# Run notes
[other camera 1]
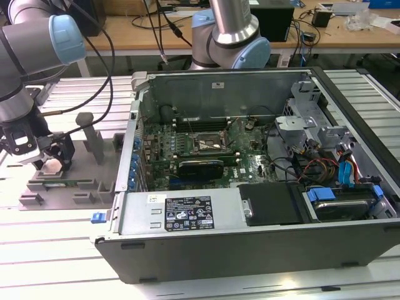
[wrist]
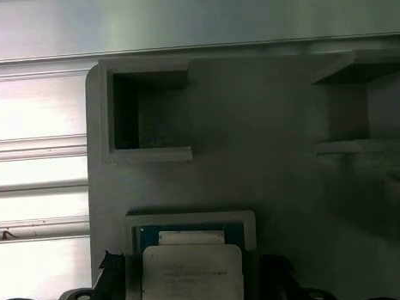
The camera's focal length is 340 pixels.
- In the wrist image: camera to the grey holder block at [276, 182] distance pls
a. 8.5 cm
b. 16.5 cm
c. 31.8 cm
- b
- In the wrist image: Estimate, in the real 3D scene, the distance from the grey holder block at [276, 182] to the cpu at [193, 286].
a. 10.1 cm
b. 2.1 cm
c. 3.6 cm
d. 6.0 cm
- d
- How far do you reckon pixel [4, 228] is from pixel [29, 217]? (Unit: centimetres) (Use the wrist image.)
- 1.4 cm
